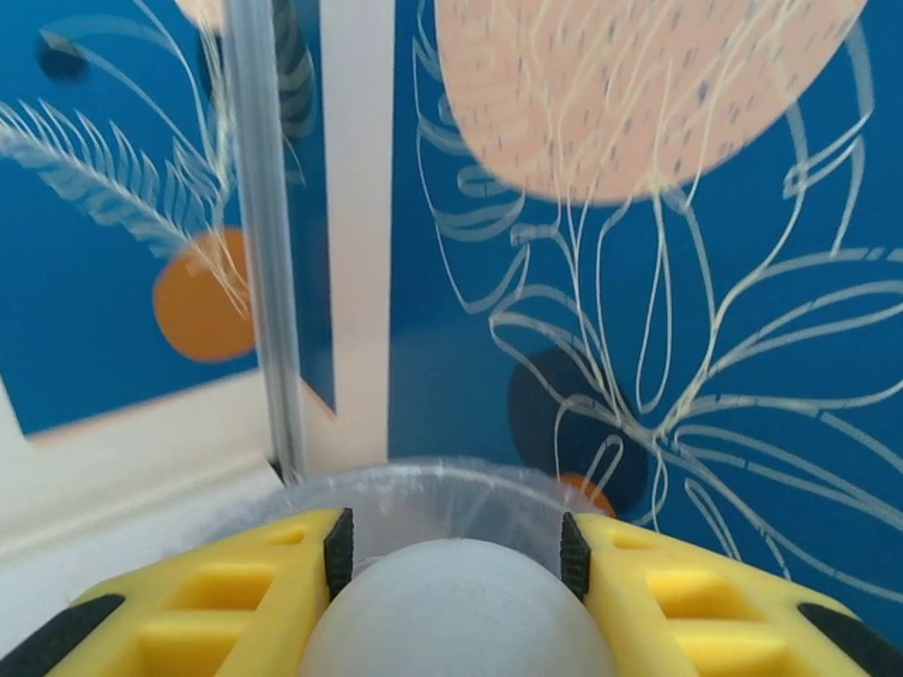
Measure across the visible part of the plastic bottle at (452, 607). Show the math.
True size: about 3.5 cm
Opposite edges: (329, 607), (583, 607)
Apparent size = 583 - 329 = 254 px
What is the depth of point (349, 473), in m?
0.341
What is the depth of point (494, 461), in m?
0.405
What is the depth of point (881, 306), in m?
0.194
